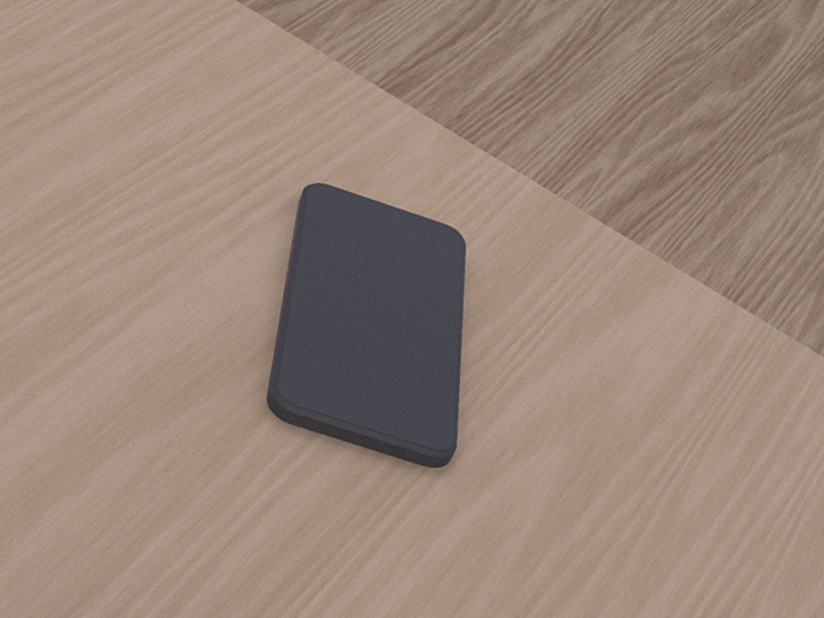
1. Camera-to-phone at (x=371, y=327) range, in centimetres? Answer in JSON.
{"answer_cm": 77.7}
2. the depth at the spot at pixel (x=693, y=399), in centimetres? Answer in JSON.
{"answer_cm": 83.1}
3. Any idea how far the spot at pixel (x=810, y=45) is from the phone at (x=371, y=327), in centimetres? Answer in JSON.
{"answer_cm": 256.5}
